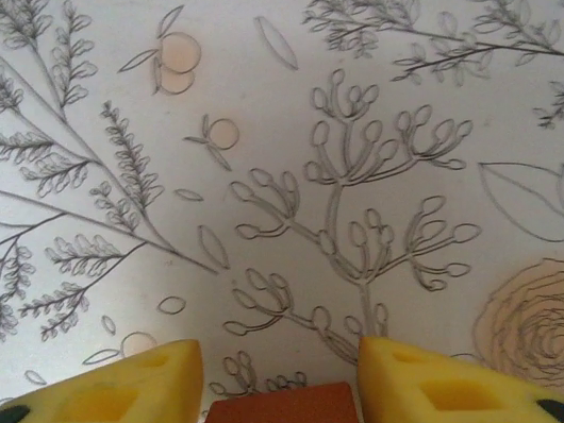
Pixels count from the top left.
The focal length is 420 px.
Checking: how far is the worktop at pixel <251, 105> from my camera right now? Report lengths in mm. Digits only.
91
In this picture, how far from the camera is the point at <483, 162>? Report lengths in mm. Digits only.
91
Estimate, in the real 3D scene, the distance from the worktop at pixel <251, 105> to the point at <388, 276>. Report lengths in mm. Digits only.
49
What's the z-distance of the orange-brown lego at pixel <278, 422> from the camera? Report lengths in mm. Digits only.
86
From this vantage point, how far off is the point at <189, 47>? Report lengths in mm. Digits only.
90
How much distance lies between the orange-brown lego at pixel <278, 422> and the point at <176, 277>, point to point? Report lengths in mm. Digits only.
38
